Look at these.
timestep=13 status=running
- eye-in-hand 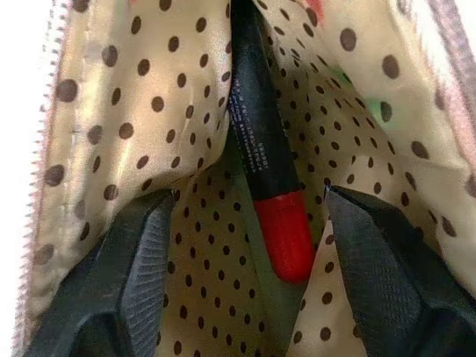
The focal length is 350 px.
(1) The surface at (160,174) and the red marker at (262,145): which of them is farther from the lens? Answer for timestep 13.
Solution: the red marker at (262,145)
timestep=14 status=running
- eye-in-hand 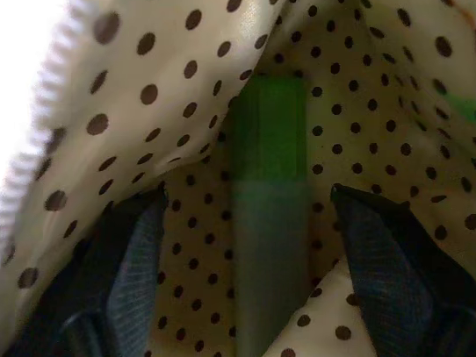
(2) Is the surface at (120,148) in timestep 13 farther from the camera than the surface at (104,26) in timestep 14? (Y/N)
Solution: Y
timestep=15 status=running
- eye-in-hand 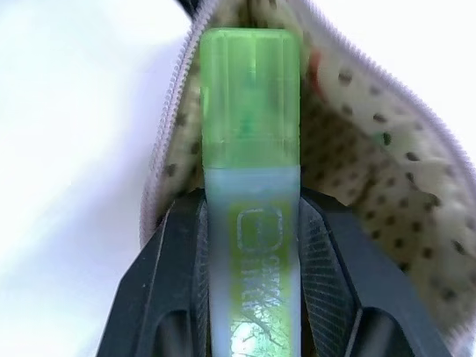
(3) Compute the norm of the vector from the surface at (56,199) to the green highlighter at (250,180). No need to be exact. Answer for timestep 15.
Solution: 5 in
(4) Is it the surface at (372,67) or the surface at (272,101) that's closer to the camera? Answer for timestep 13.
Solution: the surface at (372,67)
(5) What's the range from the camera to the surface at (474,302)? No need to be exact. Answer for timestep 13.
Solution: 2 in
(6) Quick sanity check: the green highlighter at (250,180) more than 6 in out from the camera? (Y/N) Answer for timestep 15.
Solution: N
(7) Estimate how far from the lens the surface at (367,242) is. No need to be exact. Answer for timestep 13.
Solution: 3 in
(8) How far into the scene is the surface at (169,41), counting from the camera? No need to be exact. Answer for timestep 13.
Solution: 3 in
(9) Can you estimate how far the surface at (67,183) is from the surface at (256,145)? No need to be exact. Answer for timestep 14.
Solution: 3 in
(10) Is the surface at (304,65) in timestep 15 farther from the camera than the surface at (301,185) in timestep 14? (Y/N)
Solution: N
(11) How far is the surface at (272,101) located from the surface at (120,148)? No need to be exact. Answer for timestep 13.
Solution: 3 in
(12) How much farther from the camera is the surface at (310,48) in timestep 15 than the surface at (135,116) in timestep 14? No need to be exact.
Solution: 1 in
